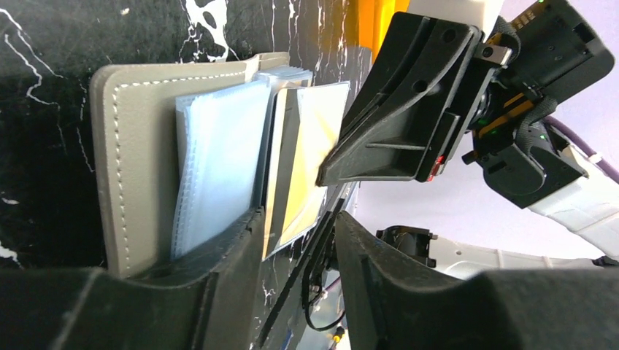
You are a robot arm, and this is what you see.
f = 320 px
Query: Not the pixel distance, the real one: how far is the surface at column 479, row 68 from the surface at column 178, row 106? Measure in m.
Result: 0.191 m
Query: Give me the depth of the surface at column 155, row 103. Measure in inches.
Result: 3.0 in
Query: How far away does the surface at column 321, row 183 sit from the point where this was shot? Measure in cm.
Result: 18.0 cm
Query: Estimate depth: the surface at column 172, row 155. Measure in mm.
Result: 89 mm
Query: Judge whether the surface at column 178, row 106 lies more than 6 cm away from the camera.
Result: Yes
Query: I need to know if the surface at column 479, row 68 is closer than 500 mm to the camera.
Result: Yes
